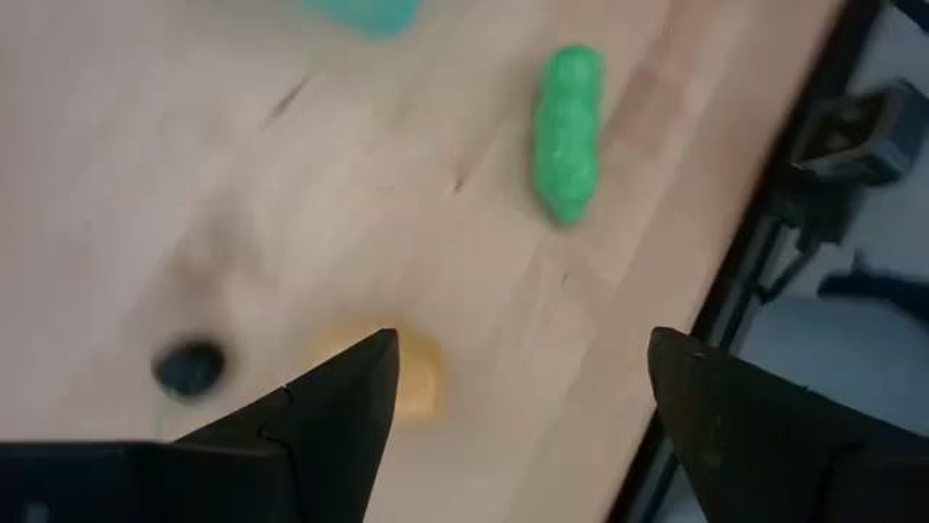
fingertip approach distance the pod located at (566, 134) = 12.1 cm
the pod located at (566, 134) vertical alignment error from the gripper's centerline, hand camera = Up 3.9 cm
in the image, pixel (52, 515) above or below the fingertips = Below
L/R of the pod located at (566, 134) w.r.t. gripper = Right
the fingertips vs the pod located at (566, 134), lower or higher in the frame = Lower
